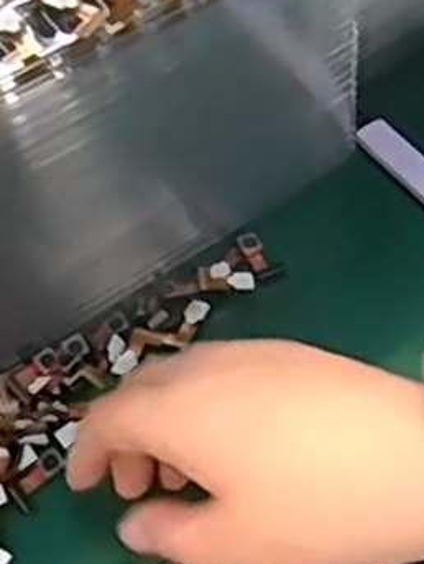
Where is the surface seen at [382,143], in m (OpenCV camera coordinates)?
(0.078, -0.063, 0.434)

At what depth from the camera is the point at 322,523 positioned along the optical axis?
0.852 ft

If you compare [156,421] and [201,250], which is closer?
[156,421]

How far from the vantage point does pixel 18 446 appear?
0.365 meters

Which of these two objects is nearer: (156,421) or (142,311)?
(156,421)

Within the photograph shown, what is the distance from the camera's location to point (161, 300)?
395mm

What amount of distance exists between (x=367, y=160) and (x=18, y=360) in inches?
6.95

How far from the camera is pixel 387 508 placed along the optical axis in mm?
254

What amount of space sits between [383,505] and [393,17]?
10.81 inches

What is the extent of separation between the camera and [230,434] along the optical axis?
0.270m

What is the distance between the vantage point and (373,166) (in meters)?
0.432

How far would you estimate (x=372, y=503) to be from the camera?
25.6 cm

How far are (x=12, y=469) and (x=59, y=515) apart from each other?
25 mm

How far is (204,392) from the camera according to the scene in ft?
0.926

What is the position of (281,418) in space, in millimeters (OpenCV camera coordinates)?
(19, 37, 267)

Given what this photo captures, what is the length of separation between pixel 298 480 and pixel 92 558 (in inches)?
4.36

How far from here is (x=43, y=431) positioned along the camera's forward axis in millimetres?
368

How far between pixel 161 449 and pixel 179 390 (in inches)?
0.71

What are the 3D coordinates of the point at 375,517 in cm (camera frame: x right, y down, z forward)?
(4.3, 6.2, 25.5)
